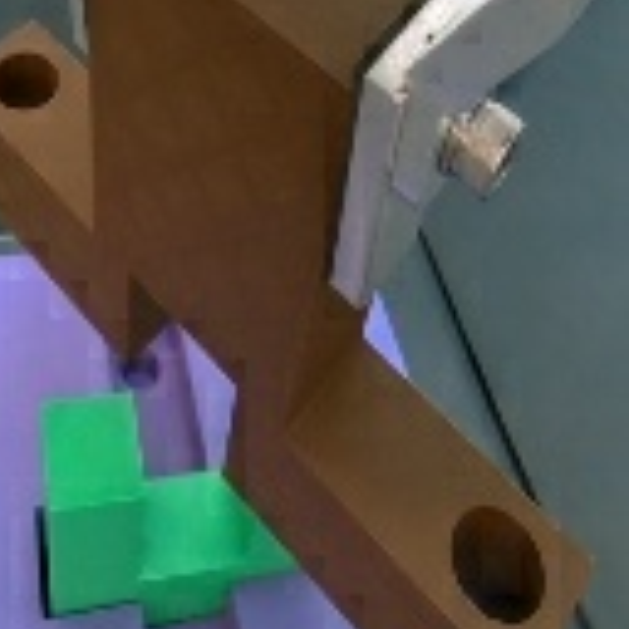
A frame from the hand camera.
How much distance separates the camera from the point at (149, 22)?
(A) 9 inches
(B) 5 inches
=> (B)
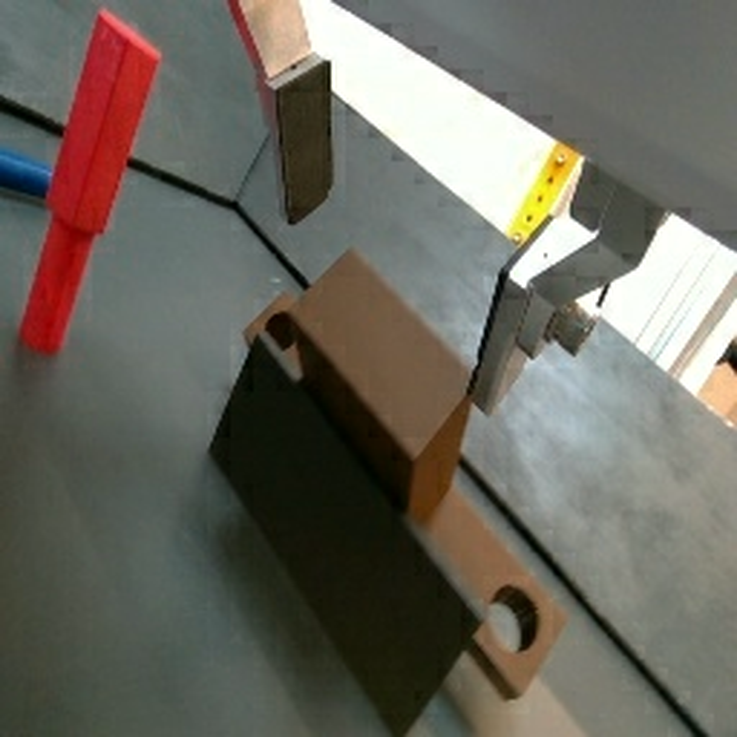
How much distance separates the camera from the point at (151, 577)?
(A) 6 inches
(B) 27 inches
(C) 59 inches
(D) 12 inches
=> (A)
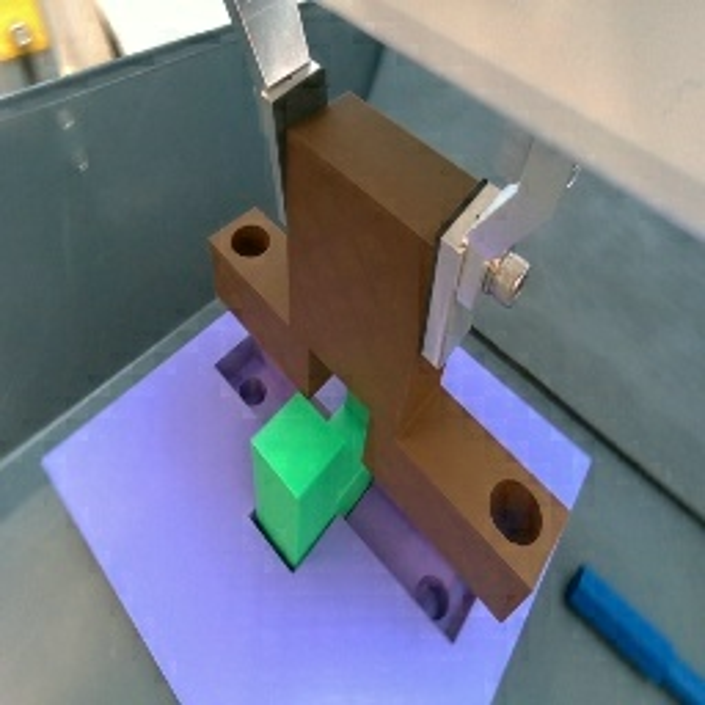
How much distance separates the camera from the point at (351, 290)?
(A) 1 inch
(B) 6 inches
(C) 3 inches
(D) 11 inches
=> (B)
